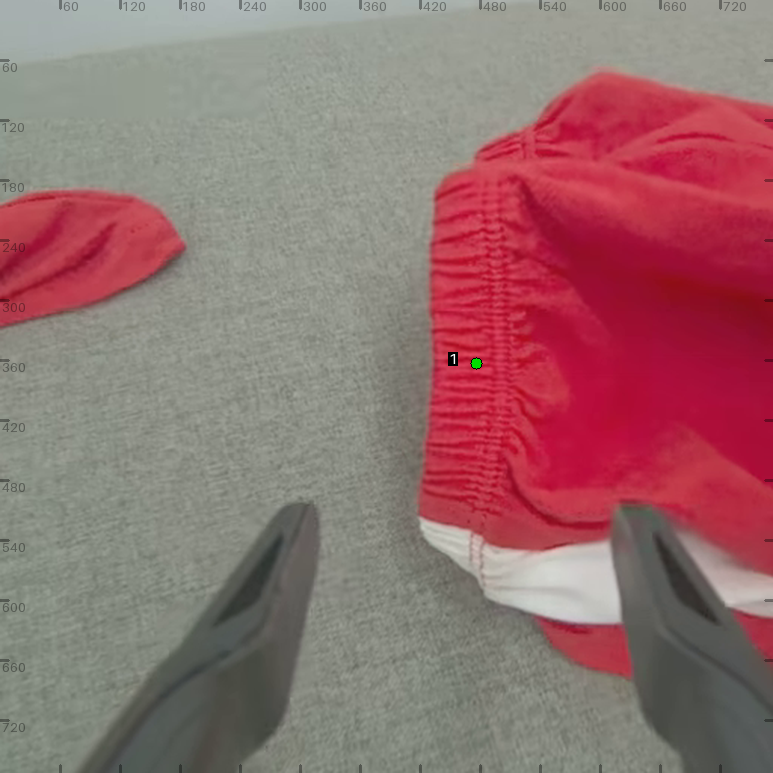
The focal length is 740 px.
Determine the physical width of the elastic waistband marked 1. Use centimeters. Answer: Probably around 1.6 cm.
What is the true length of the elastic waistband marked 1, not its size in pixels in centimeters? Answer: 7.3 cm end to end.
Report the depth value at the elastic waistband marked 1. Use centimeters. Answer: The camera is 14.9 cm from the elastic waistband marked 1.
